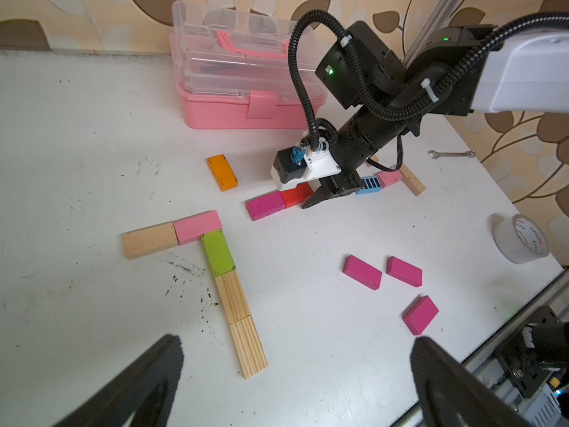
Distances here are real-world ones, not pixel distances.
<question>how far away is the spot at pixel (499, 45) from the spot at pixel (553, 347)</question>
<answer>Around 44.5 cm, point to point.</answer>
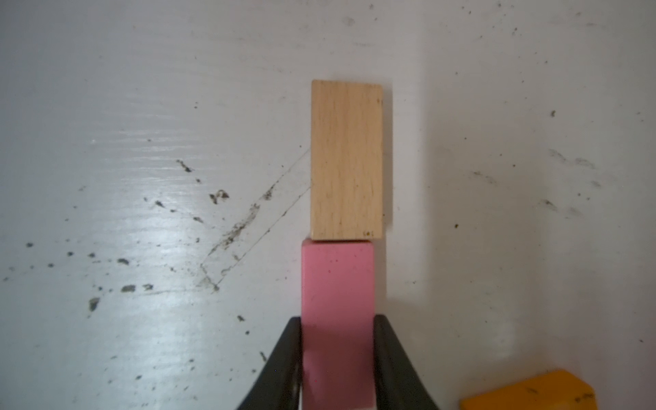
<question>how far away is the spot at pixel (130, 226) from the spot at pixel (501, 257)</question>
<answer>Around 17.0 cm, point to point.</answer>
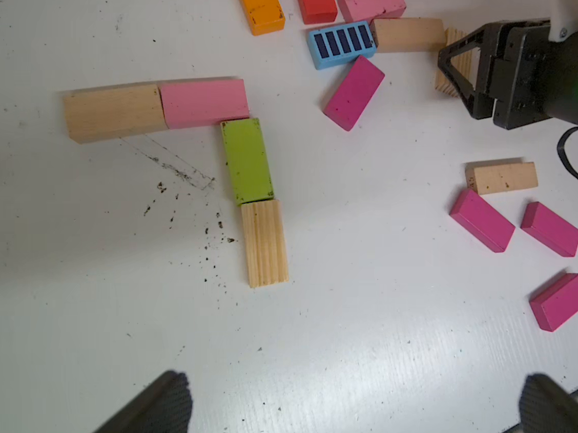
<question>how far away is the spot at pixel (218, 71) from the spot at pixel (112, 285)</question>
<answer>Around 16.8 cm, point to point.</answer>
